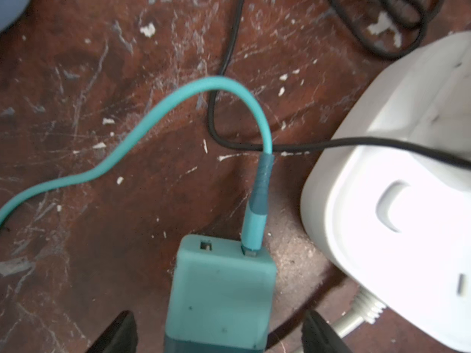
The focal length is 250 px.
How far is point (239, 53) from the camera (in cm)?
11.7
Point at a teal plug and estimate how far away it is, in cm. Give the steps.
Position in the image: (222, 290)
Edges: (170, 299), (270, 314)
Apparent size = √((270 − 170)² + (314 − 299)²) = 101 px
Real size ≈ 3.9 cm
Distance from the camera = focal length × real size ÷ apparent size = 250 × 3.9 ÷ 101 = 9.7 cm
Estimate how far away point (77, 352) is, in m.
0.125
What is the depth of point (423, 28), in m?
0.117
